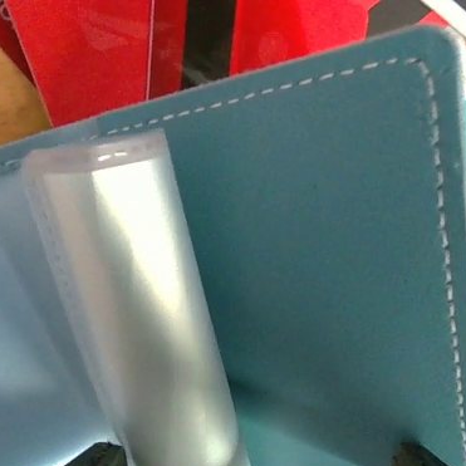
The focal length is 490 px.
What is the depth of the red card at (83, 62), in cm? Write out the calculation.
True size ≈ 2.2 cm
Endpoints: (29, 62), (147, 62)
Apparent size = 147 − 29 = 118 px
Depth = focal length × true size ÷ apparent size = 490 × 2.2 ÷ 118 = 9.1 cm
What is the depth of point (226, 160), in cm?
7.8
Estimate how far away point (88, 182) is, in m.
0.066
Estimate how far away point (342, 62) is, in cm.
6.4
